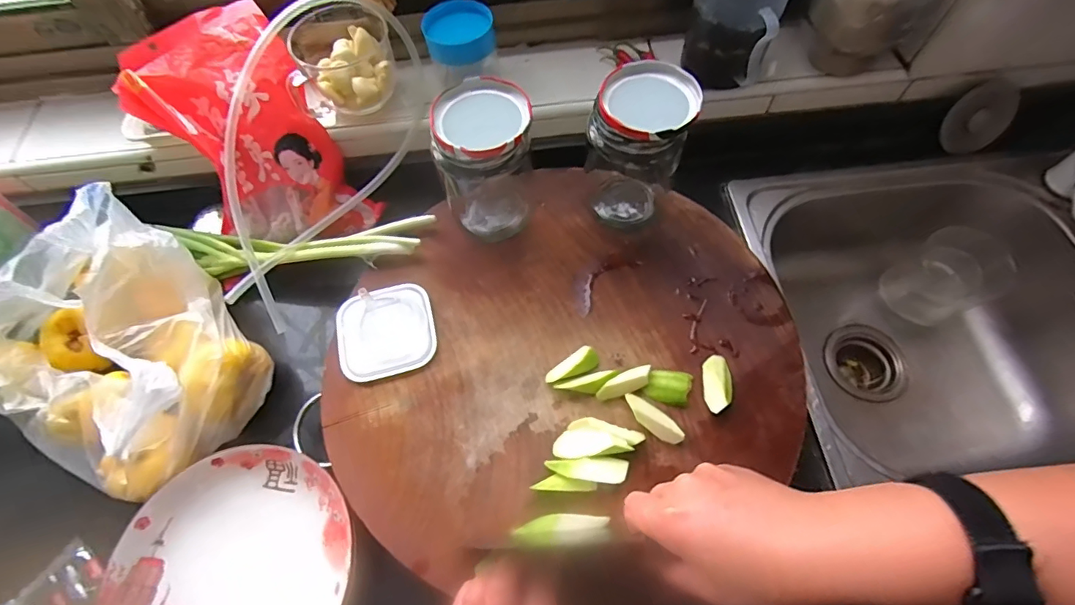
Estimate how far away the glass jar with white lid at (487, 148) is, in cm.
47.7
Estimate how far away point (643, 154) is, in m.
0.433
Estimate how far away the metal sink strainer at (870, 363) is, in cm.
72.2
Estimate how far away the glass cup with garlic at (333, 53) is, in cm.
54.7
